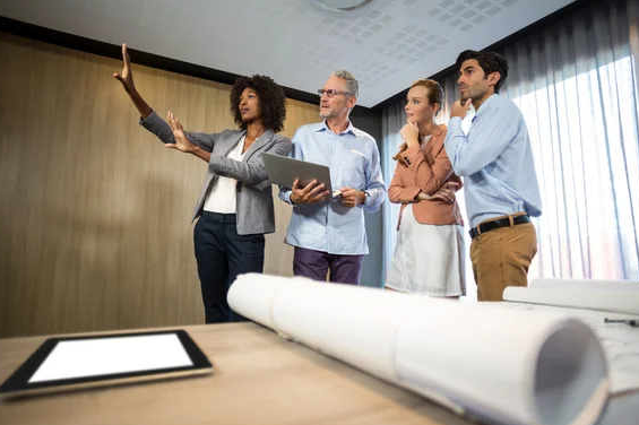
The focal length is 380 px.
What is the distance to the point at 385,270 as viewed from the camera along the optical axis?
3.82 metres

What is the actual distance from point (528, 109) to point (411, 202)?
5.18ft

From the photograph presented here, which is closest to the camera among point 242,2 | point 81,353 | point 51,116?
point 81,353

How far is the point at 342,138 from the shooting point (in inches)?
74.9

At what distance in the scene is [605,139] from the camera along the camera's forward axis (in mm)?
2185

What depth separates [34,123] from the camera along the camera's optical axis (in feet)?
8.59

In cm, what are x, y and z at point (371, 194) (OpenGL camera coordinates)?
(24, 8, -177)

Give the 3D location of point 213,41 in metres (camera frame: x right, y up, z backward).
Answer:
(-0.76, 1.23, -2.67)

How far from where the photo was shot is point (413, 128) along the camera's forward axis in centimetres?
176

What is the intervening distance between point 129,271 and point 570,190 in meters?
3.09

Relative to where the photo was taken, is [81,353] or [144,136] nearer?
[81,353]

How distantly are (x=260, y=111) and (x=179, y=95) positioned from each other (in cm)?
156

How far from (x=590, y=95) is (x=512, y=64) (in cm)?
63

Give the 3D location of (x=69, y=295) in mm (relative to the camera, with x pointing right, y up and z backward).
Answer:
(-1772, -589, -2653)

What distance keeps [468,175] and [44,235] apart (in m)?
2.77

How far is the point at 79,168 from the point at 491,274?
2803mm

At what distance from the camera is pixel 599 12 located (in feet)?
7.59

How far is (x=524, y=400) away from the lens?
0.23m

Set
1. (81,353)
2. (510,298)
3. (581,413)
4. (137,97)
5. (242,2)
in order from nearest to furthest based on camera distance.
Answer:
(581,413) < (81,353) < (510,298) < (137,97) < (242,2)

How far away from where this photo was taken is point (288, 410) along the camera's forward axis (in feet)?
0.99

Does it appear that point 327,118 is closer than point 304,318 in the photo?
No

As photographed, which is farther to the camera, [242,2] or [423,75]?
[423,75]

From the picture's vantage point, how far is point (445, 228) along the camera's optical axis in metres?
1.60
